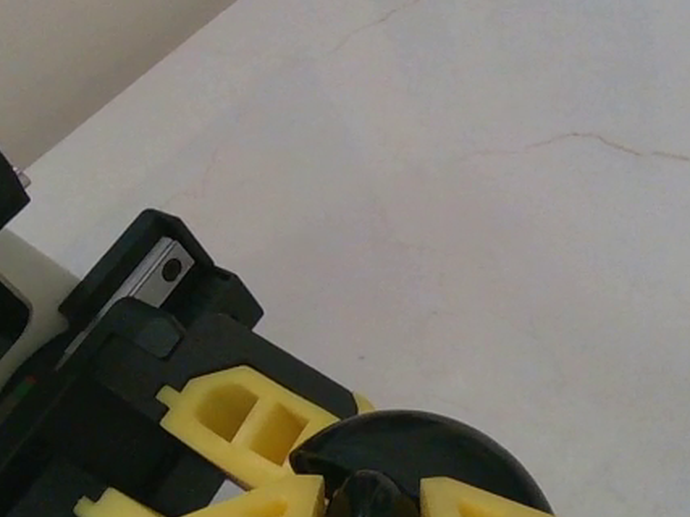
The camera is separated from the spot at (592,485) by 23.1 cm.
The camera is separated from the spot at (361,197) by 37.8 cm.
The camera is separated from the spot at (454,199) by 34.7 cm.
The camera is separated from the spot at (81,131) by 57.8 cm.
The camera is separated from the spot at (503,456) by 10.1 cm.
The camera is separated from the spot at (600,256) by 28.9 cm.
